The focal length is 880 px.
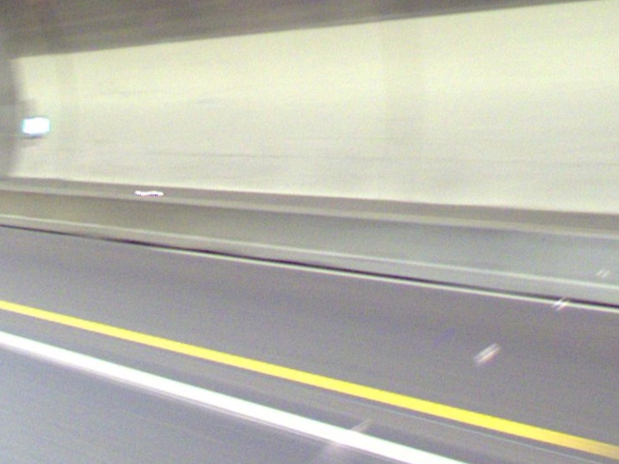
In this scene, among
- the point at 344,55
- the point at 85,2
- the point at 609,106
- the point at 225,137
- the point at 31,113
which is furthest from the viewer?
the point at 31,113

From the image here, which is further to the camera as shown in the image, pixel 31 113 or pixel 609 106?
pixel 31 113

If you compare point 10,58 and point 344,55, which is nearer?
point 344,55

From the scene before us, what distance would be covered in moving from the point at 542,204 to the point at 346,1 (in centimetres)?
491

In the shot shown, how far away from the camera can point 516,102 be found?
13.3 meters

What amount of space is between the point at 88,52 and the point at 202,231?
38.0 ft

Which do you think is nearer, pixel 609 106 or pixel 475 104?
pixel 609 106

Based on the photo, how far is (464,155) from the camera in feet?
45.6

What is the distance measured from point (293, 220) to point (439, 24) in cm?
607

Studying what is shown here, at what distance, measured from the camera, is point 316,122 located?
16.0 metres

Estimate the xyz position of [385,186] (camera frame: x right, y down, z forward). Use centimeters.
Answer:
(127, -75, 1478)

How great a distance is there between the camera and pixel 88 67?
66.8 ft

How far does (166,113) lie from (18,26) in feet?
18.7

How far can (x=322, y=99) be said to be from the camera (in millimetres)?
15830

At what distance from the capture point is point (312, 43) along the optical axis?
15.8m

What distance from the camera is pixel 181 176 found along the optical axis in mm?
18149

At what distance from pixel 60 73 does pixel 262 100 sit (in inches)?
269

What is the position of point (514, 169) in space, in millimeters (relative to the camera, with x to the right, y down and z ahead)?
(3092, -923, 13289)

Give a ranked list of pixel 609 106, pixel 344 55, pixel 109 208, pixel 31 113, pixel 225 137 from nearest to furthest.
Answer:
1. pixel 109 208
2. pixel 609 106
3. pixel 344 55
4. pixel 225 137
5. pixel 31 113

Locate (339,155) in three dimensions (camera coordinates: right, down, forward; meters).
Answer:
(0.54, -1.31, 15.56)

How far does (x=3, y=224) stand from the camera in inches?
490

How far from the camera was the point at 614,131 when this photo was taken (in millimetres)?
12382

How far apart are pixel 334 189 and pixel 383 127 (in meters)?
1.38
